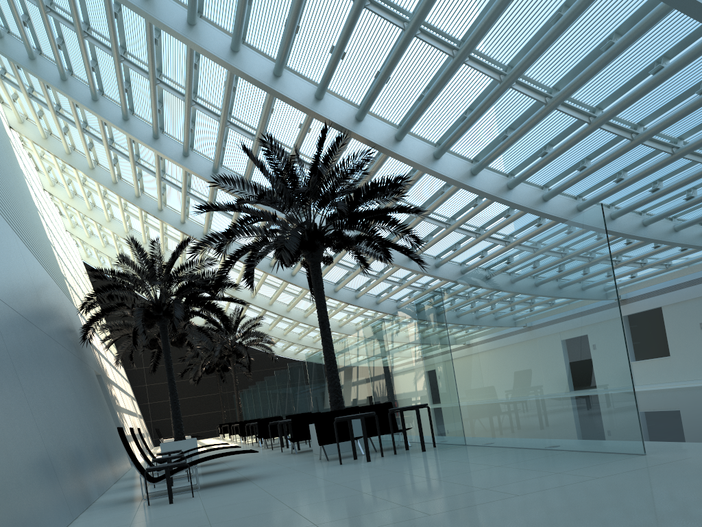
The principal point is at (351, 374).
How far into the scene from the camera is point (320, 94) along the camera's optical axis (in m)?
12.5

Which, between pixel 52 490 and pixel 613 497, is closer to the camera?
pixel 613 497

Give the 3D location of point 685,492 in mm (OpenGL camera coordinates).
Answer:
(2379, -834, -4246)

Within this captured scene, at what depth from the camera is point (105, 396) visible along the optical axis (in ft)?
67.0

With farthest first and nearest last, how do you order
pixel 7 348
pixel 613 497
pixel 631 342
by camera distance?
pixel 631 342 → pixel 7 348 → pixel 613 497

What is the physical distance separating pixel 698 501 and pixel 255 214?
34.1ft

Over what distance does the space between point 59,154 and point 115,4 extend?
11.1 metres

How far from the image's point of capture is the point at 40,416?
824cm

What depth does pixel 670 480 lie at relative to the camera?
4.71 metres

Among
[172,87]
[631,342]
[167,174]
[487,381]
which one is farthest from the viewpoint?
[631,342]

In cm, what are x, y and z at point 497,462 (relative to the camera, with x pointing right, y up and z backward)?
(178, -106, -729)

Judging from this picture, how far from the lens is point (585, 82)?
9969 millimetres

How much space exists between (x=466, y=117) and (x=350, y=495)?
347 inches

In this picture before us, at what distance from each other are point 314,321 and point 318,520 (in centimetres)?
2623

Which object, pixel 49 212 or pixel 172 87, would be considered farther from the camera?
pixel 49 212

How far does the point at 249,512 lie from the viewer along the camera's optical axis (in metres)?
6.35

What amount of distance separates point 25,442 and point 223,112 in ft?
34.8

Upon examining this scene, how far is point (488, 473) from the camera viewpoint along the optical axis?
653 centimetres

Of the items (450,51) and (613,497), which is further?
(450,51)

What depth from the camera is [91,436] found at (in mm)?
12501

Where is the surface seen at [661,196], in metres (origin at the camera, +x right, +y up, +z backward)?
(6.86, 3.93, -13.19)

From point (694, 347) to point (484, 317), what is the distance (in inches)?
555

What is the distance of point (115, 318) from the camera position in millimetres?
40402
